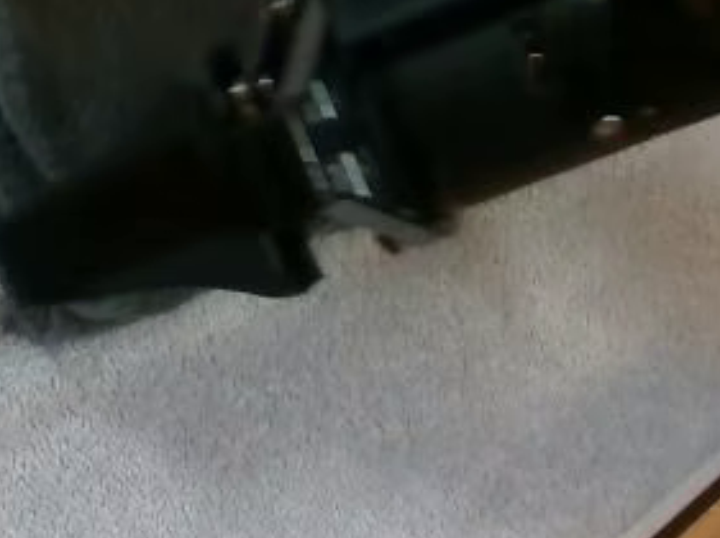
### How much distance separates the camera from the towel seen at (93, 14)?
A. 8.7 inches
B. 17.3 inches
B

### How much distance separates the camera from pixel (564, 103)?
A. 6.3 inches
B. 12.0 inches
B

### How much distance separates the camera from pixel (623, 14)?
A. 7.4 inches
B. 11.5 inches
B

